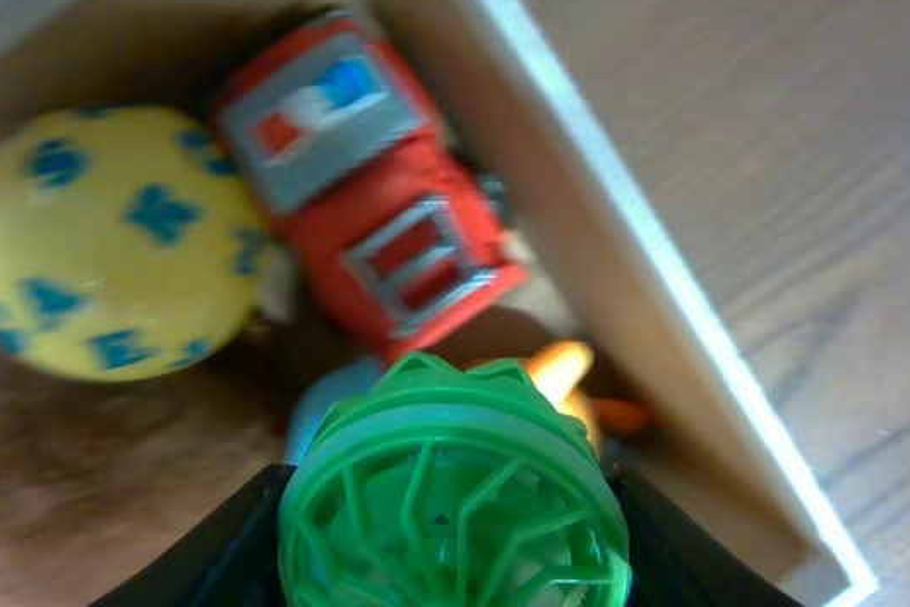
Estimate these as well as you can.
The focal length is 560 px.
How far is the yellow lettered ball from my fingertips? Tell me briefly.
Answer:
About 8.0 centimetres.
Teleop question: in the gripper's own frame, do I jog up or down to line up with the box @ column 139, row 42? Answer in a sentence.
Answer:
It's up.
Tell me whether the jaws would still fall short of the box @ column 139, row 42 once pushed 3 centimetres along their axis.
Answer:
yes
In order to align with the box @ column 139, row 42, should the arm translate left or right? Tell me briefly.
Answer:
Hmm, left.
